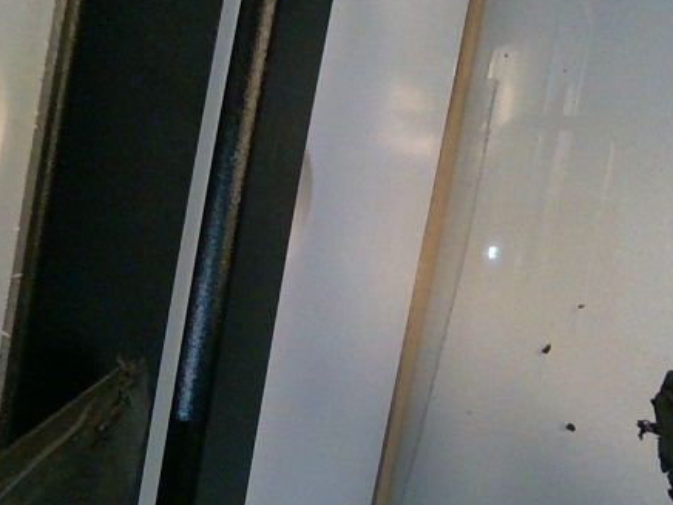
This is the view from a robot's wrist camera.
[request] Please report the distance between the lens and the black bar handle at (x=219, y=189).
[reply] About 3.3in
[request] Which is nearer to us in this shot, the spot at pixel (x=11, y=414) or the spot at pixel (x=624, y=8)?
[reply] The spot at pixel (x=11, y=414)
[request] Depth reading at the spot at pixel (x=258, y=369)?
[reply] About 3.7in
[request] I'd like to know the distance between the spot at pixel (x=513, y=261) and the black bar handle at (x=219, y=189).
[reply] About 6.7in
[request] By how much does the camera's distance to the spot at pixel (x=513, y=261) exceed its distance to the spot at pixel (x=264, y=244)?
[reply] About 5.6in
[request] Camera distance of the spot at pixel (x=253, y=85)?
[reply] About 3.2in
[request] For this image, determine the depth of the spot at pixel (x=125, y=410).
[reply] About 3.5in
